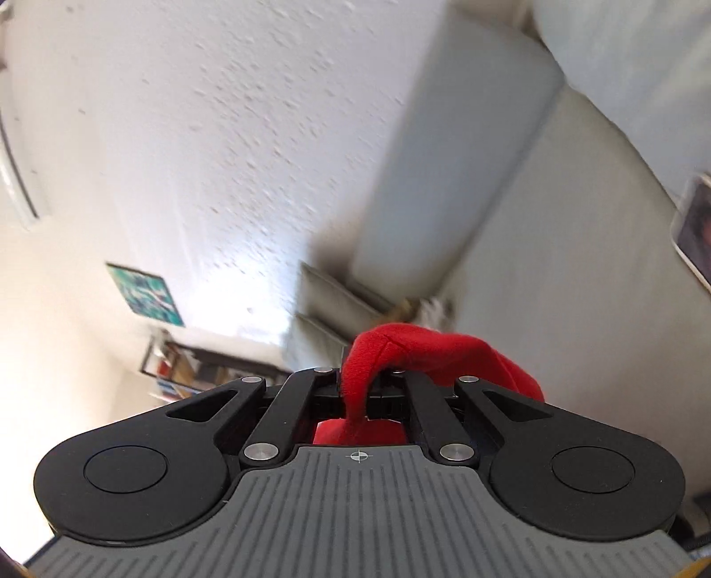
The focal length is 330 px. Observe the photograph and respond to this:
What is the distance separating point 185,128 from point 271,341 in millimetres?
1280

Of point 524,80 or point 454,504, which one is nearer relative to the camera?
point 454,504

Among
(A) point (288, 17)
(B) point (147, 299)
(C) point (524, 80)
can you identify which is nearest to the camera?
(C) point (524, 80)

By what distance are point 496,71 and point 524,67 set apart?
0.054 meters

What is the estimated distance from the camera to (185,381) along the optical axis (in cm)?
205.9

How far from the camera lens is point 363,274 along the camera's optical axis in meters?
1.074

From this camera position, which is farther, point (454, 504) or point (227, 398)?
point (227, 398)

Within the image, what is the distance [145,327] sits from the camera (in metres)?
1.955

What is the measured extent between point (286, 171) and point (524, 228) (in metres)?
0.670

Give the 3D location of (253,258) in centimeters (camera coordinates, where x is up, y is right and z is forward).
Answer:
(9.0, -42.7, 124.7)

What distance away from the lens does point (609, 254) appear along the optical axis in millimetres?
319

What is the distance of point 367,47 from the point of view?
0.609m

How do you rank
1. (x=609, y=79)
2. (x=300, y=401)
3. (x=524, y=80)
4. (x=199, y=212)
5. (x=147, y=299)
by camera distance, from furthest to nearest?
1. (x=147, y=299)
2. (x=199, y=212)
3. (x=524, y=80)
4. (x=609, y=79)
5. (x=300, y=401)

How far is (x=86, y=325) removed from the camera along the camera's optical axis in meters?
2.210

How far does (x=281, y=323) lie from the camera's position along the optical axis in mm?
1617

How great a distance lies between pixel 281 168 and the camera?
90.3 centimetres

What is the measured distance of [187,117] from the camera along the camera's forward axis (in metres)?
0.766

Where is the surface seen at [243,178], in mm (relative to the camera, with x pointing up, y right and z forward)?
(317, -370, 943)

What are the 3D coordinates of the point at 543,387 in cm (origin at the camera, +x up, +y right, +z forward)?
(-13.8, 23.8, 37.8)

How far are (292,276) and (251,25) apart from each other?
93.1 cm

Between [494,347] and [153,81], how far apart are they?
3.480ft

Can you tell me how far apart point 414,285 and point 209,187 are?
72.5cm

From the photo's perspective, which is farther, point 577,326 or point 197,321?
point 197,321
